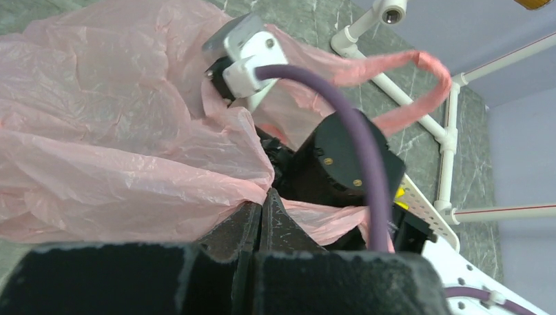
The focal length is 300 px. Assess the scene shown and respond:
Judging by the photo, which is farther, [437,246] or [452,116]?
[452,116]

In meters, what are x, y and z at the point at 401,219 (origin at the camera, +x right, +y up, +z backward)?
(0.105, -0.053, -0.252)

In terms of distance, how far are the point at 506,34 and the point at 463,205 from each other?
0.41 meters

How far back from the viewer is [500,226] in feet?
2.67

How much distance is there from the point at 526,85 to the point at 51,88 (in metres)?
1.06

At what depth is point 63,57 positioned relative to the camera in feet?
0.68

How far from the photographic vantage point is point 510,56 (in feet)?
2.17

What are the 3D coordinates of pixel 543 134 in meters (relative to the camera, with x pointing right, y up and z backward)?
(0.718, 0.062, -0.795)

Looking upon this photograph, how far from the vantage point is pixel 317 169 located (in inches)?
7.11

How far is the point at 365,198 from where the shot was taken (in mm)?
184

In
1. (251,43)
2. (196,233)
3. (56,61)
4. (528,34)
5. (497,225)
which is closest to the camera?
(196,233)

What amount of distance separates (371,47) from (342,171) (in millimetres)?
557

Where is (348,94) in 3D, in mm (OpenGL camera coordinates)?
(137, 123, -575)

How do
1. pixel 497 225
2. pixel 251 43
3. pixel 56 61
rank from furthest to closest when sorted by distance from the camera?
pixel 497 225
pixel 56 61
pixel 251 43

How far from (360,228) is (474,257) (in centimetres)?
64.9

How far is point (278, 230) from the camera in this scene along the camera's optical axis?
89 millimetres

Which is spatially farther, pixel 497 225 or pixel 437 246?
pixel 497 225

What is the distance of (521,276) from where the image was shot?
74.3 cm

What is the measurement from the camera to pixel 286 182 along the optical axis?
228 millimetres

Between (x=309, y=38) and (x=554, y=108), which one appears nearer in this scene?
(x=309, y=38)

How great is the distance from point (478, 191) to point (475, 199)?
33 mm

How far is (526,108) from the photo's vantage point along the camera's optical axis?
2.774 feet

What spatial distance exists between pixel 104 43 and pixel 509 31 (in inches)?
32.35
